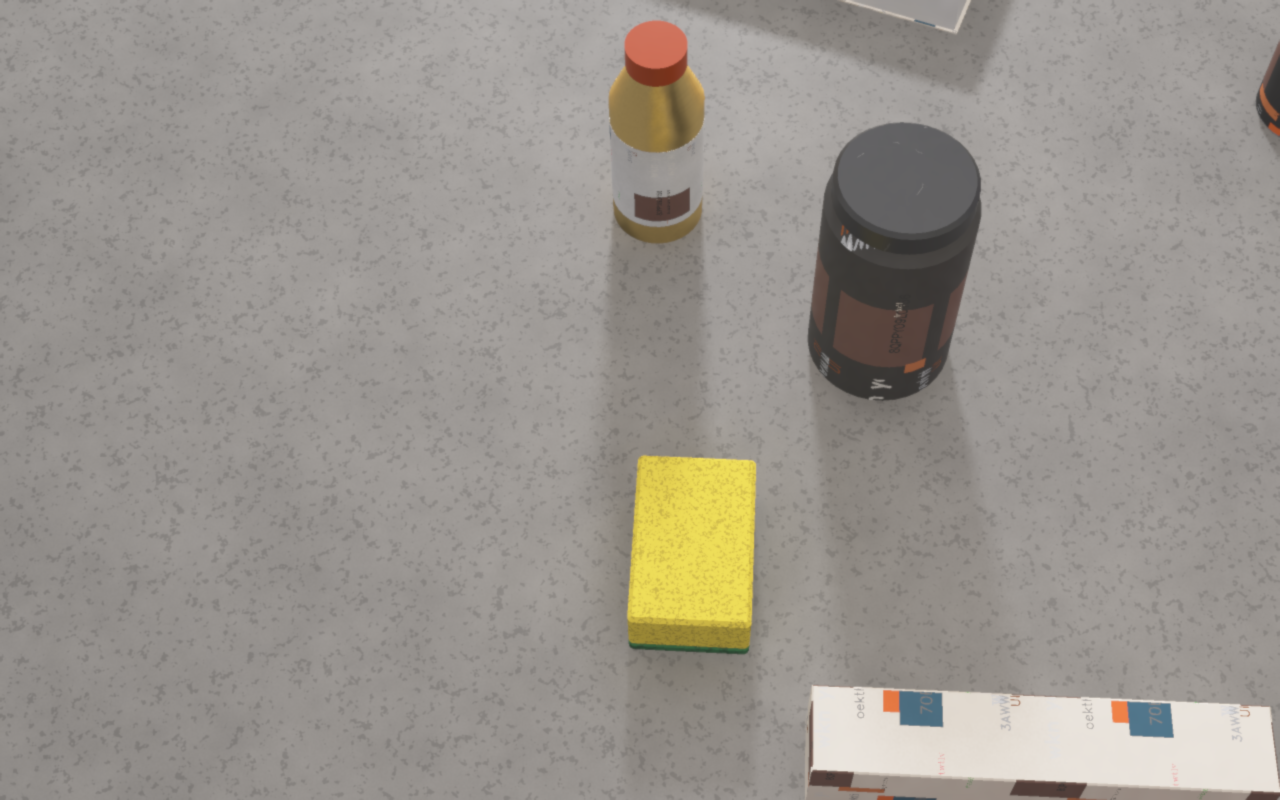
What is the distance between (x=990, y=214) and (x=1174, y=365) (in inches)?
4.96

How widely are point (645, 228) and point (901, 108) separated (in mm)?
167

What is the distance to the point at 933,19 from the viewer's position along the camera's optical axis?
1.026 m

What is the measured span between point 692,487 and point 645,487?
0.022m

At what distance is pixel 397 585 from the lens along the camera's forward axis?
2.808ft

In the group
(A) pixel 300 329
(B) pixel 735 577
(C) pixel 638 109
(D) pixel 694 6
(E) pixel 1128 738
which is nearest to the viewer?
(E) pixel 1128 738

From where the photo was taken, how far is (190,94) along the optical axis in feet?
3.322

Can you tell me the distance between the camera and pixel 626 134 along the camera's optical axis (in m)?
0.886

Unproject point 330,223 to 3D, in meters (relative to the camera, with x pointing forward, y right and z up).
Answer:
(0.965, -0.164, 0.094)

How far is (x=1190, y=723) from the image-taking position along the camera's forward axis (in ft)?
2.520

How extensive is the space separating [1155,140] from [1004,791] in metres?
0.396

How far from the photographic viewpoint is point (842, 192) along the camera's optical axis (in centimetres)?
79.7

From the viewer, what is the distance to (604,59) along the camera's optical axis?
1021 mm

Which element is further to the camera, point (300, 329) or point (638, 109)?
point (300, 329)

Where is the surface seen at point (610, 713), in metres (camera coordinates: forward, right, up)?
(0.822, -0.013, -0.142)

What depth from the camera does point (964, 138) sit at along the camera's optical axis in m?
0.988

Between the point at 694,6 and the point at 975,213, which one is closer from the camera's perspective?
the point at 975,213
